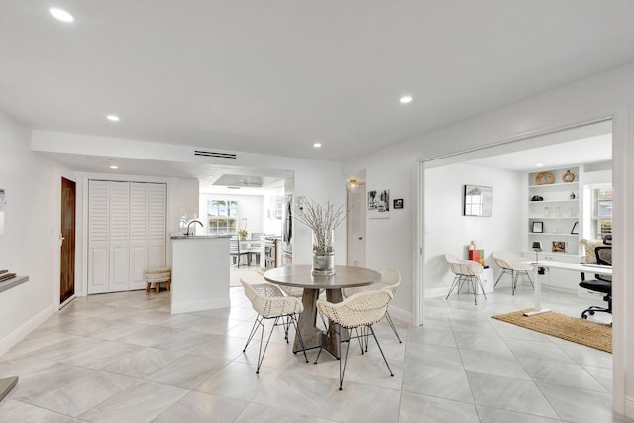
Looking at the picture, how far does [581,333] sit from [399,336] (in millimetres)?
2138

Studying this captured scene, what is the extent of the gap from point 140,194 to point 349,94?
15.7ft

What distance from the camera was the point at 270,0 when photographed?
1512 mm

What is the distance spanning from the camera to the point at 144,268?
5.81 meters

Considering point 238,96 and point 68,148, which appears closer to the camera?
point 238,96

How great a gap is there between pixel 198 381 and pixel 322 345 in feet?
4.06

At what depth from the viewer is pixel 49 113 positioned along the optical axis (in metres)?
3.10

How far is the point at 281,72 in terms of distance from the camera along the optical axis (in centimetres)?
227

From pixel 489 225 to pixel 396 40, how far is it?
17.6 feet

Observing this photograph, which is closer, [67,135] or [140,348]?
[140,348]

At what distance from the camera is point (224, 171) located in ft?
17.1

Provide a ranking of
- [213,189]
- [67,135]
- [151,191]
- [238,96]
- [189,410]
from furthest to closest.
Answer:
[213,189] > [151,191] > [67,135] > [238,96] > [189,410]

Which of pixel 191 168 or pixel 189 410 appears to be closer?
pixel 189 410

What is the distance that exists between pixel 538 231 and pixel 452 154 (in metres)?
4.44

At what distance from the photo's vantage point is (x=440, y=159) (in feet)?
12.6

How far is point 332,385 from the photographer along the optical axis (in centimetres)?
249

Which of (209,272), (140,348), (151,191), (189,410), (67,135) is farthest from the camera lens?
(151,191)

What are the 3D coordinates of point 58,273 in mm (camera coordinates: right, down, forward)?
(-3754, 908, 4531)

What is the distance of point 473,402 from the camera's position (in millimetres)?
2246

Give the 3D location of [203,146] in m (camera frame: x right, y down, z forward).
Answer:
(-1.61, -0.93, 4.41)

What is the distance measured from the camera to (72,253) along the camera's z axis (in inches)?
205

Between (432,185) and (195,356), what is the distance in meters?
4.43

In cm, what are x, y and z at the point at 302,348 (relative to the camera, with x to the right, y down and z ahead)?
(-14, 131, 299)
